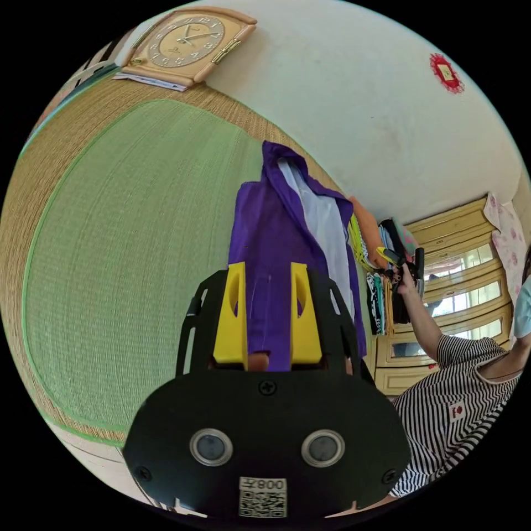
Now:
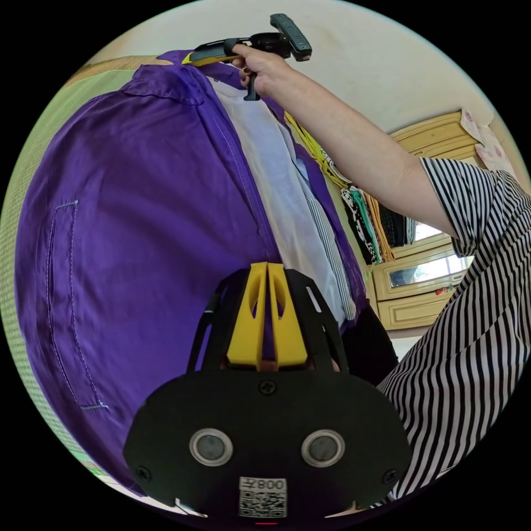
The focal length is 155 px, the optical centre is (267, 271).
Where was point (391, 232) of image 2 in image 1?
[399, 312]
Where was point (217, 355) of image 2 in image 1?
on the gripper
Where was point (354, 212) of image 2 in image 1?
[373, 293]
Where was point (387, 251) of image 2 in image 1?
[390, 327]
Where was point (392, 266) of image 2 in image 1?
[394, 338]
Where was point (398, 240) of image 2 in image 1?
[403, 318]
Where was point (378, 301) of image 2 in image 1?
[376, 367]
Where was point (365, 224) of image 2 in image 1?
[379, 304]
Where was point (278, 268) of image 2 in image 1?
moved
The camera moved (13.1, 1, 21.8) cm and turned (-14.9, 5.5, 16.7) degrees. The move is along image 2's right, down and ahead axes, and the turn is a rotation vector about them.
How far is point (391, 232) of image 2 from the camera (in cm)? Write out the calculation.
In image 1: (399, 312)
Lens distortion: too large to triangulate
Depth by eye: about 68.6 cm
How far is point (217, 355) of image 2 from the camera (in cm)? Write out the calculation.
In image 1: it moves with the camera, so can't triangulate
Depth by eye: about 6.3 cm
